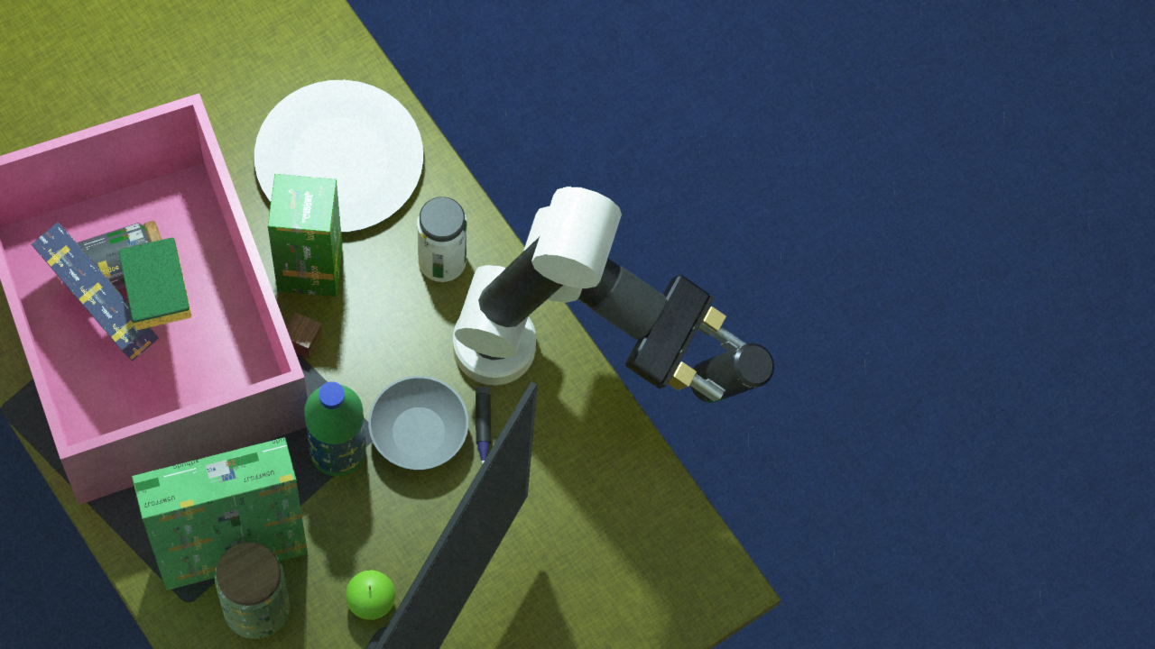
[request] What's the depth to the can at x=736, y=370 in m?
[reply] About 3.21 meters.
[request] If I'm looking through this camera, how far away is the box at x=220, y=509 in m?
[reply] It's 3.08 meters away.
[request] what's the real distance the box at x=220, y=509 to the sponge at x=154, y=283
In m, please.
[reply] ~0.35 meters
[request] Camera distance of point x=679, y=336 in m?
[reply] Its depth is about 3.25 meters.
[request] Depth reading at the bottle at x=336, y=429 in m?
[reply] About 3.22 meters from the camera.
[request] I'm wondering how far point x=29, y=474 is from the bottle at x=336, y=429. In m, please.
[reply] 0.93 meters or so.
[request] So how far is point x=679, y=336 from the can at x=736, y=370 in m?
[reply] Best guess: 0.09 meters.
[request] What is the distance between point x=163, y=115 and point x=49, y=274, measured point to point in m?
[reply] 0.27 meters or so.
